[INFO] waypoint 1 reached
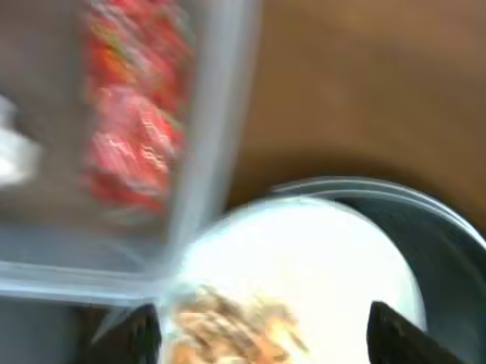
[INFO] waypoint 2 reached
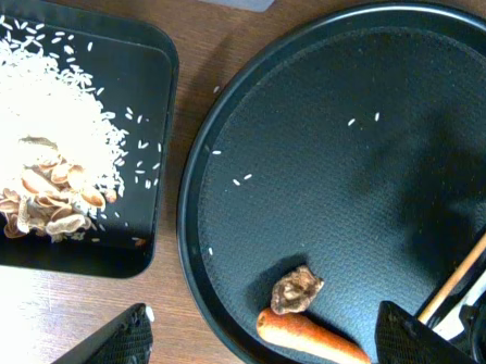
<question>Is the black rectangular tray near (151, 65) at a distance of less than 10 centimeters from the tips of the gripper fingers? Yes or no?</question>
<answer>no</answer>
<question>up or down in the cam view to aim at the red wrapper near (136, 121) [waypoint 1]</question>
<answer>up</answer>
